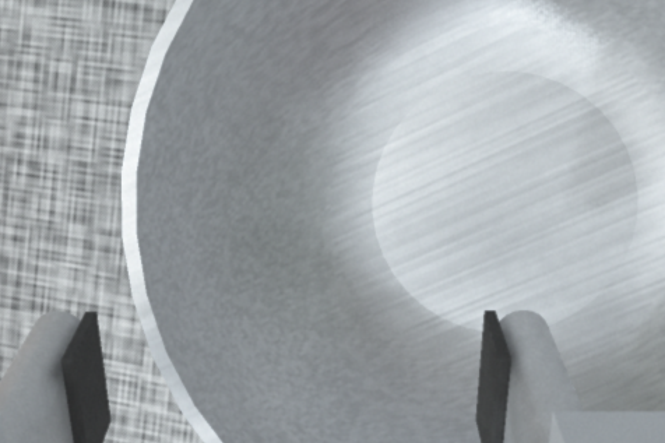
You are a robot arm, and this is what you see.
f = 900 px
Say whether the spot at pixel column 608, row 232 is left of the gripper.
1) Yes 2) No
2)

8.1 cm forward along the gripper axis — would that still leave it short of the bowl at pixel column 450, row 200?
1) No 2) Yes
1)

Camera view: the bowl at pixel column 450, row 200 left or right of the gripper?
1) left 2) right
2)

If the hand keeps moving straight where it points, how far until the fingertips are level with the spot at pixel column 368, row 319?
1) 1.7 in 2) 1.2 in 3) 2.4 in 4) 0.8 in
1)

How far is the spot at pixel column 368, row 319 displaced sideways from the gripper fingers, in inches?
right by 0.6 in

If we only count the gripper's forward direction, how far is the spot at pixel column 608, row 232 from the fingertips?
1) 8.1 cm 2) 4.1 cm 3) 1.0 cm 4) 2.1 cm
2)

